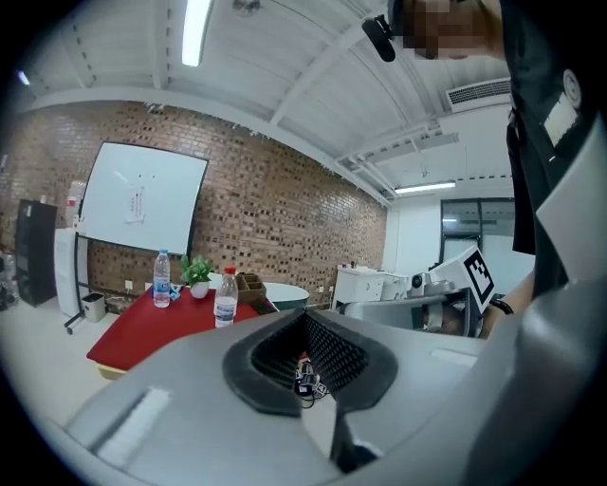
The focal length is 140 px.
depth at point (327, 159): 7.6 feet
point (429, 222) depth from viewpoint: 9.3 feet
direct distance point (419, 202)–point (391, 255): 5.2 feet
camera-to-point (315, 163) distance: 7.3 feet
